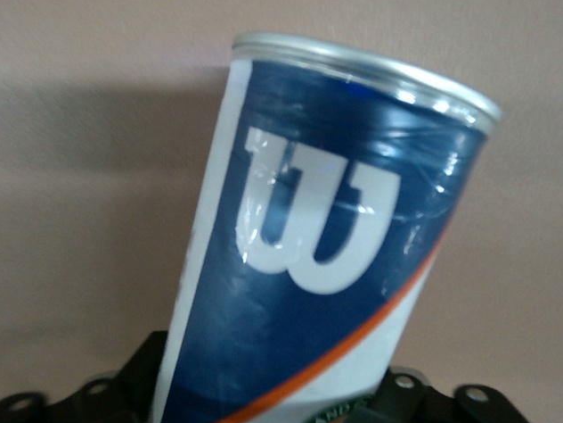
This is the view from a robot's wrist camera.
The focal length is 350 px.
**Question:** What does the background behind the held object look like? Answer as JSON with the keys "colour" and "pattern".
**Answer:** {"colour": "beige-brown", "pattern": "plain"}

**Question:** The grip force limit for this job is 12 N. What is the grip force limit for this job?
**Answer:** 12 N

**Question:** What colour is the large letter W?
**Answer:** The large letter W is white.

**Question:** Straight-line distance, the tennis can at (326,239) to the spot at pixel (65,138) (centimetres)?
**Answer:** 10.6

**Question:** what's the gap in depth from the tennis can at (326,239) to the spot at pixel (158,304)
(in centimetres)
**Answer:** 5.6

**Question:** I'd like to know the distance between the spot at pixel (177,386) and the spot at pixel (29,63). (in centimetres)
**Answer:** 12.2

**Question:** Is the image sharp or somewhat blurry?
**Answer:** Somewhat blurry

